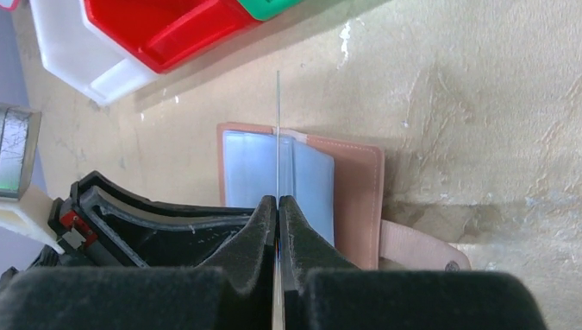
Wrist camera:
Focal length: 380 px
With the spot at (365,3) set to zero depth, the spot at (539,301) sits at -1.3 inches.
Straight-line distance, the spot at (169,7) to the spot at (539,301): 12.4 inches.
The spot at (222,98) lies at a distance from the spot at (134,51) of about 3.0 inches.
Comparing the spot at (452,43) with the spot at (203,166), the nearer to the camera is the spot at (452,43).
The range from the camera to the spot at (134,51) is 11.0 inches.
